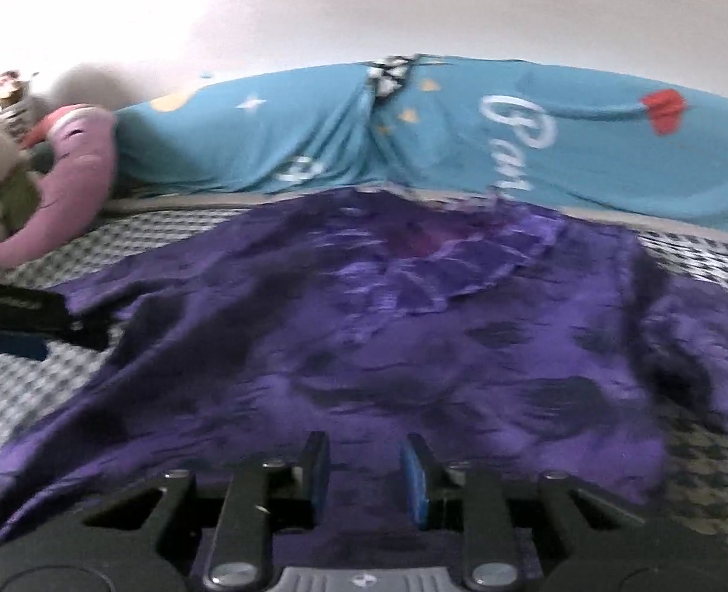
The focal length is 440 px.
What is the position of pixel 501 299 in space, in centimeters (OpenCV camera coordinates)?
(10.8, 0.2, 34.0)

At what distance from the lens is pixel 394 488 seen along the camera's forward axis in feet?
0.725

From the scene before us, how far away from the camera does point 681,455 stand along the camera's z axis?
8.00 inches

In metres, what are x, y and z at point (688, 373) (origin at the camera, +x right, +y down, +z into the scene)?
(0.213, 0.045, 0.232)

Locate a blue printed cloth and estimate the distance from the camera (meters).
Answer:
(538,153), 0.455 meters

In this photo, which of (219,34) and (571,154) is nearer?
(571,154)

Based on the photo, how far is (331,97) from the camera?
1.742 ft

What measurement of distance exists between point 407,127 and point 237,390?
36.4 cm

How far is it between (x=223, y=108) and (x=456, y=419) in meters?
0.551

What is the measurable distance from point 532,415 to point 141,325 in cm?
32.0

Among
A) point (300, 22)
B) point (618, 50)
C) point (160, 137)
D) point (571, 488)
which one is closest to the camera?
point (571, 488)

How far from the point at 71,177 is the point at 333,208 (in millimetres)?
438

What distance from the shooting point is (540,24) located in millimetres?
462

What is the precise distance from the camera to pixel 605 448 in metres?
0.209

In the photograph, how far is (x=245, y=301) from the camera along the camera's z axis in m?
0.370

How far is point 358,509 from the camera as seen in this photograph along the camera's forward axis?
0.213 meters

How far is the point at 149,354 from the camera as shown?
0.322 meters

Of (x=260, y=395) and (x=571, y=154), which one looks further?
(x=571, y=154)
